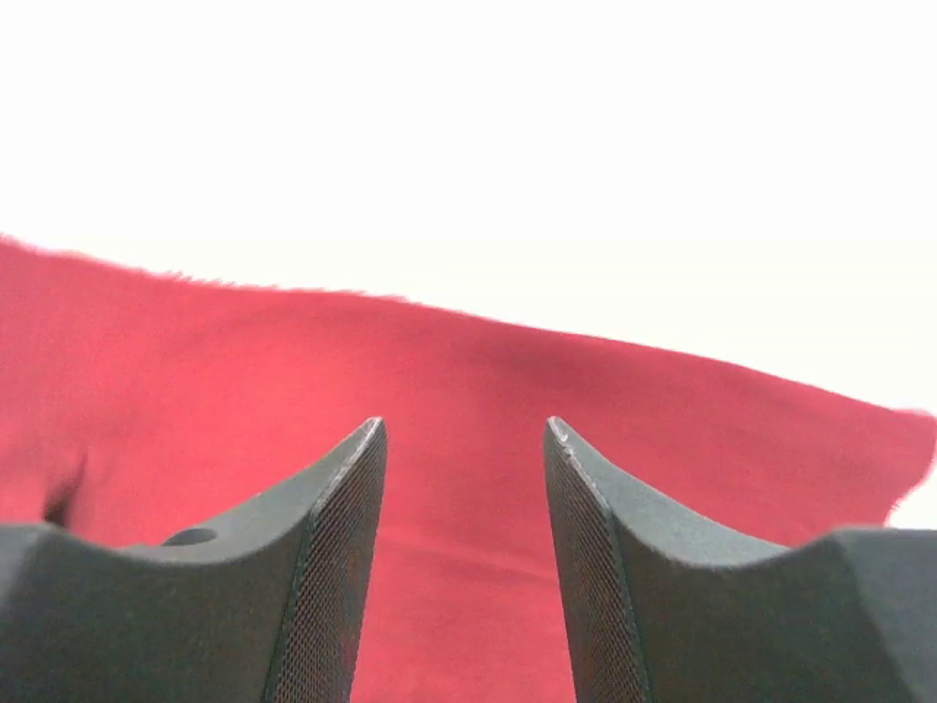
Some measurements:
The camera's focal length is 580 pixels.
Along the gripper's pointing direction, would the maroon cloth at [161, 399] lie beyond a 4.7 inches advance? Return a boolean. false
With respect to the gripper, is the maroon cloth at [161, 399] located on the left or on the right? left
